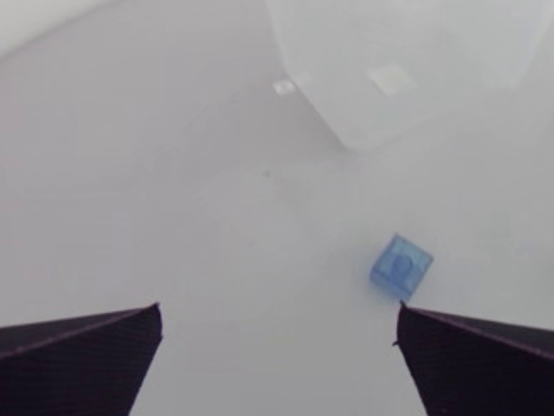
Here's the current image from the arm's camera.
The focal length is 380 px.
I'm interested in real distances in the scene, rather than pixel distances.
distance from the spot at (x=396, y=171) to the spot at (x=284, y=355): 17.0 cm
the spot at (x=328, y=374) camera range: 22.7 cm
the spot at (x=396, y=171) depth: 30.2 cm
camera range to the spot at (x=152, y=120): 36.8 cm
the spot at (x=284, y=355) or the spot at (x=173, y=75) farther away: The spot at (x=173, y=75)
